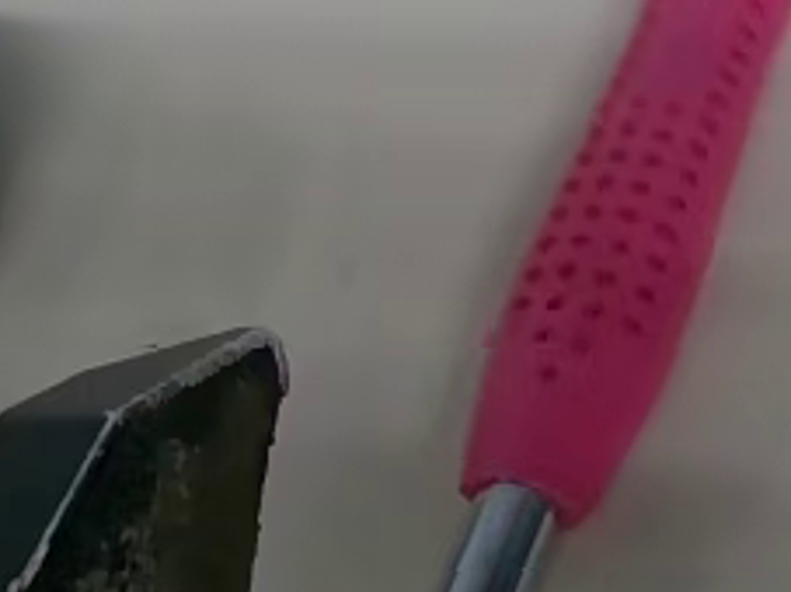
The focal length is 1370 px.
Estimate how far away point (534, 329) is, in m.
0.16
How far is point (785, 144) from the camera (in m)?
0.18
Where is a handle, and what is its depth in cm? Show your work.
Pixel: (590, 329)
Endpoints: (570, 172), (716, 230)
Span in the image = sqrt((716 - 570)**2 + (230 - 172)**2) = 157 px
Real span ~ 2.0 cm
Distance from the camera = focal length * real span / span in the image = 1370 * 2.0 / 157 = 17.5 cm
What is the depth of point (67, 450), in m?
0.07
